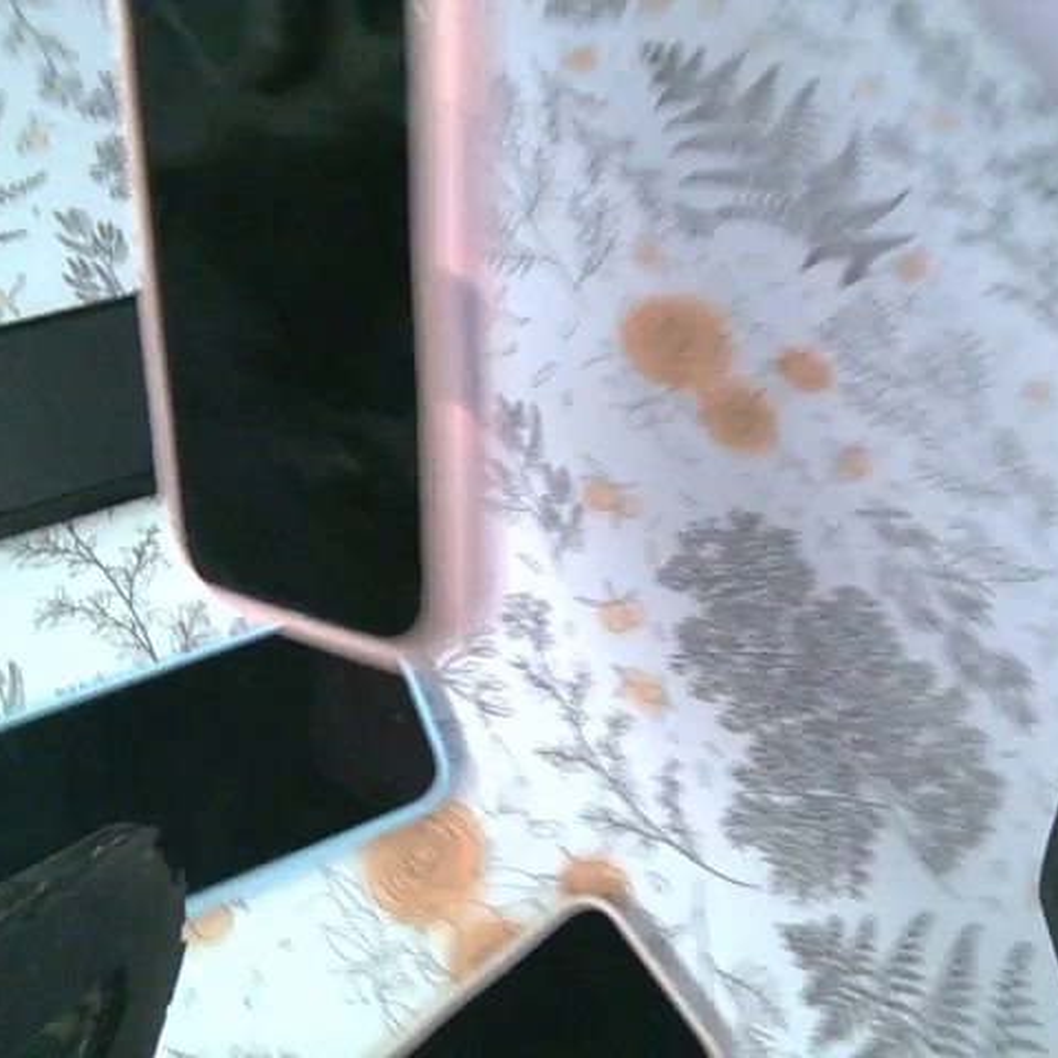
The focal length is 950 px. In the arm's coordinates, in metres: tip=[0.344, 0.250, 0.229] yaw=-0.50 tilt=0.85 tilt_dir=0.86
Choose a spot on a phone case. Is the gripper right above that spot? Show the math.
Phone case: at (261, 880)
Going straight down, the gripper lands at: (474, 900)
Offset right in the picture ≈ -0.064 m
Offset up in the picture ≈ 0.005 m
Picture right, in the arm's axes = (cos(yaw), sin(yaw)) = (cos(-0.50), sin(-0.50)) = (0.878, -0.479)
Picture up, in the arm's axes = (-sin(yaw), cos(yaw)) = (0.479, 0.878)
Move = offset right × picture right + offset up × picture up = -0.064 × (0.878, -0.479) + 0.005 × (0.479, 0.878) = (-0.054, 0.035) m
Goal = tip + move = (0.344, 0.250) + (-0.054, 0.035) = (0.290, 0.285) m
Distance to move = √((-0.054)² + 0.035²) = 0.064 m
Lined up (within 0.02 m)? 0.064 ≥ 0.02, so no
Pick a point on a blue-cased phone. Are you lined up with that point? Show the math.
Blue-cased phone: at (261, 748)
Going straight down, the gripper lands at: (474, 900)
Offset right in the picture ≈ -0.069 m
Offset up in the picture ≈ 0.043 m
Picture right, in the arm's axes = (cos(yaw), sin(yaw)) = (cos(-0.50), sin(-0.50)) = (0.878, -0.479)
Picture up, in the arm's axes = (-sin(yaw), cos(yaw)) = (0.479, 0.878)
Move = offset right × picture right + offset up × picture up = -0.069 × (0.878, -0.479) + 0.043 × (0.479, 0.878) = (-0.040, 0.071) m
Goal = tip + move = (0.344, 0.250) + (-0.040, 0.071) = (0.304, 0.321) m
Distance to move = √((-0.040)² + 0.071²) = 0.081 m
Lined up (within 0.02 m)? 0.081 ≥ 0.02, so no
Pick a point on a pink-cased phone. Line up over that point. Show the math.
Pink-cased phone: at (455, 270)
Going straight down, the gripper lands at: (474, 900)
Offset right in the picture ≈ -0.022 m
Offset up in the picture ≈ 0.080 m
Picture right, in the arm's axes = (cos(yaw), sin(yaw)) = (cos(-0.50), sin(-0.50)) = (0.878, -0.479)
Picture up, in the arm's axes = (-sin(yaw), cos(yaw)) = (0.479, 0.878)
Move = offset right × picture right + offset up × picture up = -0.022 × (0.878, -0.479) + 0.080 × (0.479, 0.878) = (0.019, 0.081) m
Goal = tip + move = (0.344, 0.250) + (0.019, 0.081) = (0.363, 0.331) m
Distance to move = √(0.019² + 0.081²) = 0.083 m
Lined up to begin with (within 0.02 m)? 0.083 ≥ 0.02, so no
